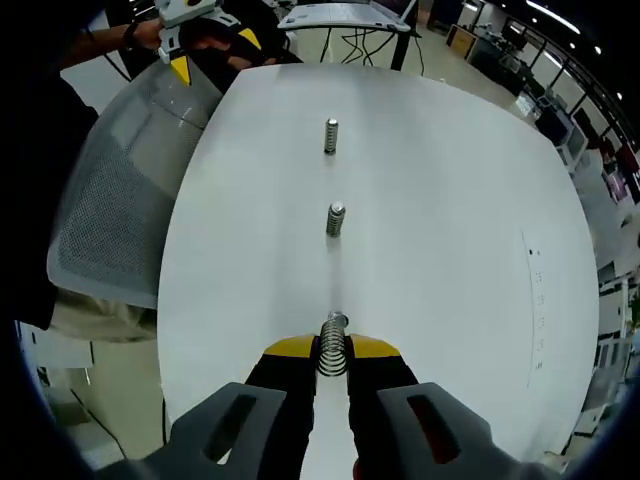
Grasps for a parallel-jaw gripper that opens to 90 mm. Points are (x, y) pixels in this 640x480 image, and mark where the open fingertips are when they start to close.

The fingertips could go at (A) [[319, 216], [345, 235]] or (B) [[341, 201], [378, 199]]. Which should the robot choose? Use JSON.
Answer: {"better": "A", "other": "misses"}

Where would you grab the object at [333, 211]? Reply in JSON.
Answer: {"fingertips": [[320, 211], [352, 230]]}

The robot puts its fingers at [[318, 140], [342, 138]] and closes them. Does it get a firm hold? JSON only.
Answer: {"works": true}

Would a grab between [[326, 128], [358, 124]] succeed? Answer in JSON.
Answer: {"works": false, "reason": "misses"}

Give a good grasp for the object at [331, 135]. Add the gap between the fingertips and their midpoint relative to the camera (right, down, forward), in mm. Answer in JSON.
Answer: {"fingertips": [[312, 142], [347, 136]], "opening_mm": 47, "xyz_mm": [3, -136, 251]}

